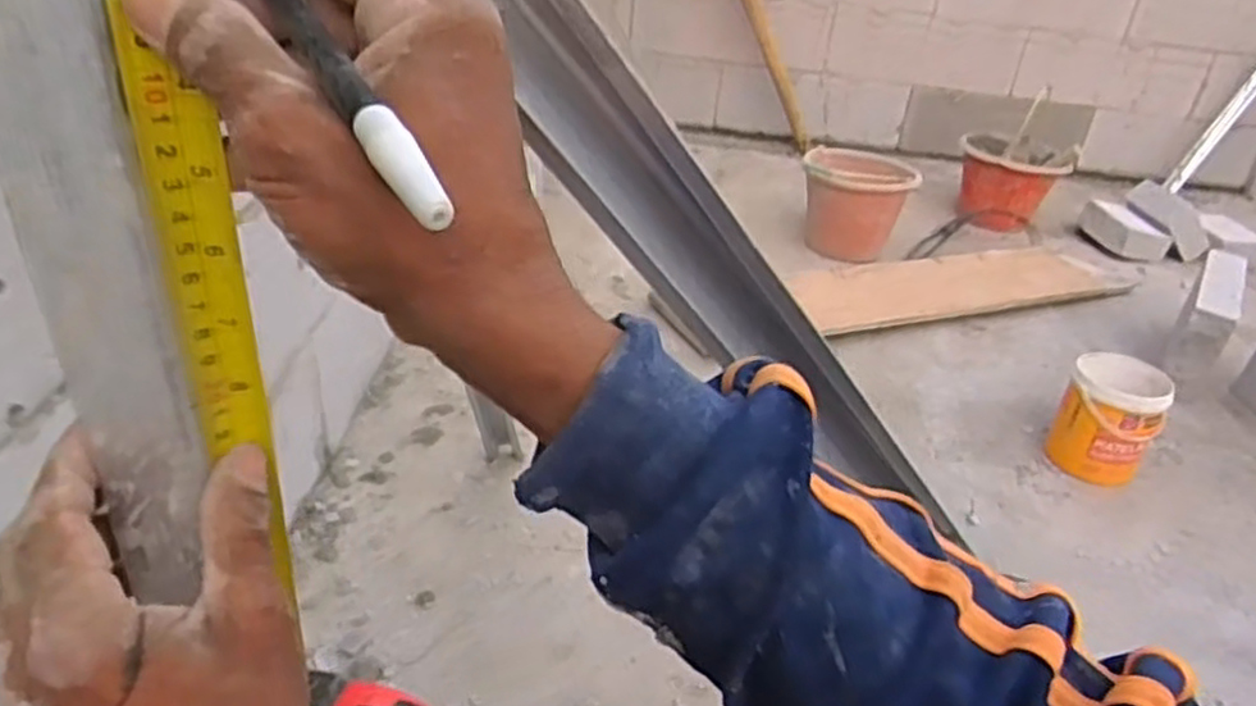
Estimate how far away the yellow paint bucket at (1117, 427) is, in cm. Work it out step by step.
Opposite edges: (1134, 357), (1086, 483)
Physical span ≈ 22.6 cm
Span in pixels = √((1134 - 1086)² + (483 - 357)²) = 135 px
Focal length ≈ 890 px
Depth = focal length · physical span / span in pixels = 890 · 22.6 / 135 = 149.0 cm
